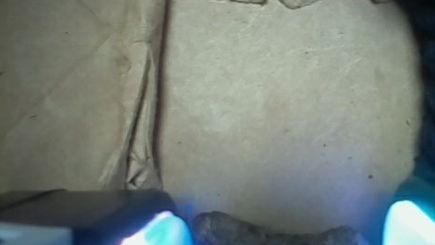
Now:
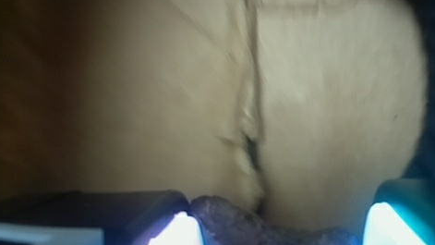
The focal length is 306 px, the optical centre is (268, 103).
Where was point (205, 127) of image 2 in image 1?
[67, 167]
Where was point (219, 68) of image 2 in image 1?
[103, 76]
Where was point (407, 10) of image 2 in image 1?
[399, 23]
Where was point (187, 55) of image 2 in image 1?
[61, 51]
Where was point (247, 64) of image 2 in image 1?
[145, 74]
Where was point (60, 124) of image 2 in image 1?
out of view
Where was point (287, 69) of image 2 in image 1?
[210, 90]
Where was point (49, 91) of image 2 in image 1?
out of view
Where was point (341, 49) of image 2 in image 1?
[296, 68]
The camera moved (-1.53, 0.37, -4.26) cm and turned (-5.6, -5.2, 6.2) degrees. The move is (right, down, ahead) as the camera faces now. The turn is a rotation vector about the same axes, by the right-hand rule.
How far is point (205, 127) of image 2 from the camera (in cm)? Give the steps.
In image 1: (67, 167)
Lens distortion: too large to triangulate
Estimated depth: about 11.8 cm
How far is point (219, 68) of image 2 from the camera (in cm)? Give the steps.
In image 1: (103, 76)
Lens distortion: too large to triangulate
Estimated depth: about 11.8 cm
